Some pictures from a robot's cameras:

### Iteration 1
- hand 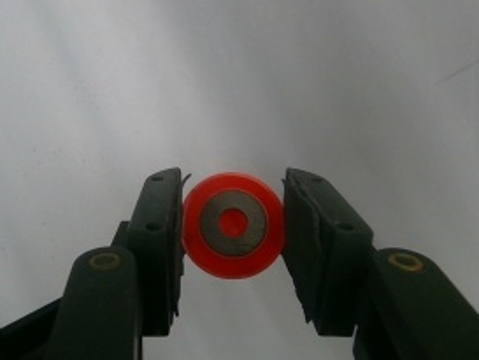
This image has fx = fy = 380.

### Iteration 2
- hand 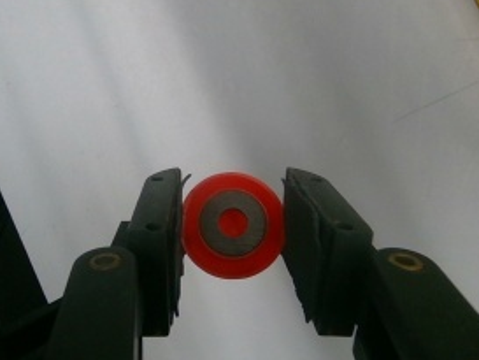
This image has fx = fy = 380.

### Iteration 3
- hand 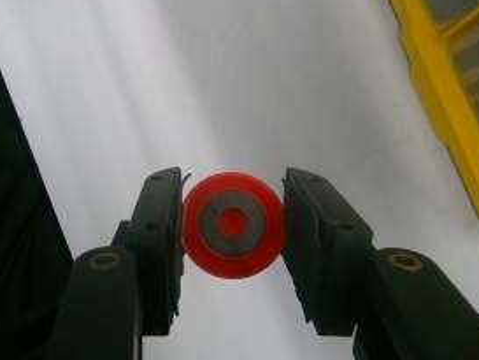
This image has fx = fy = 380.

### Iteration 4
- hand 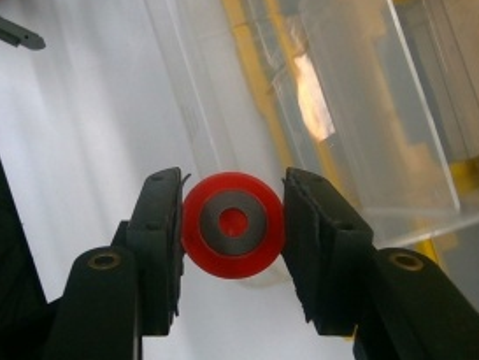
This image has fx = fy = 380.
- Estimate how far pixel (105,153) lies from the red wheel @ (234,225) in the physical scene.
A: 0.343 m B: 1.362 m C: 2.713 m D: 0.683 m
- A
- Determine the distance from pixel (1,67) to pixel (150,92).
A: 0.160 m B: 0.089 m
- A
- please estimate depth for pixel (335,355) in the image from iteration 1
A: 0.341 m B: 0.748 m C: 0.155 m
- C
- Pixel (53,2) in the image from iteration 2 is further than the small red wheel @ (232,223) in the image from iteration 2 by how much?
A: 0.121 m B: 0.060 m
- A
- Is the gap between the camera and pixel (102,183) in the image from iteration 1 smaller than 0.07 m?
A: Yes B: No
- B
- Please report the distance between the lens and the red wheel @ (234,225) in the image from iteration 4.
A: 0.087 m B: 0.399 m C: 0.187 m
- A
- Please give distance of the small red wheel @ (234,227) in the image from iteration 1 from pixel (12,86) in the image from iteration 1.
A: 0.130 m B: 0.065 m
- A
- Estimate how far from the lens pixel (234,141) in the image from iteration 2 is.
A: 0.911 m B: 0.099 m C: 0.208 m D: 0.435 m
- C
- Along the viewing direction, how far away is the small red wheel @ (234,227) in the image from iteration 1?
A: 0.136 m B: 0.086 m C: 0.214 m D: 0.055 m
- B
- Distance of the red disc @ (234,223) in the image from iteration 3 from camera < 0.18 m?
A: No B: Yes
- B
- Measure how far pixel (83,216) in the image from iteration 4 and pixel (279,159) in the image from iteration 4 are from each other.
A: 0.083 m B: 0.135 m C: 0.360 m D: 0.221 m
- D
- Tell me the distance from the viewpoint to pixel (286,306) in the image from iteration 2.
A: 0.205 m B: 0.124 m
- A
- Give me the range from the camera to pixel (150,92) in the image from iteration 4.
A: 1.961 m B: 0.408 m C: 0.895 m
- B
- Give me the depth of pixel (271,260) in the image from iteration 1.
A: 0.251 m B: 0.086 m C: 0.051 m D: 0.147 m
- B
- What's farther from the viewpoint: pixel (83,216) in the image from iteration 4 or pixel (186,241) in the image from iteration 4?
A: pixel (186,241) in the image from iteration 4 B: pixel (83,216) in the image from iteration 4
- B
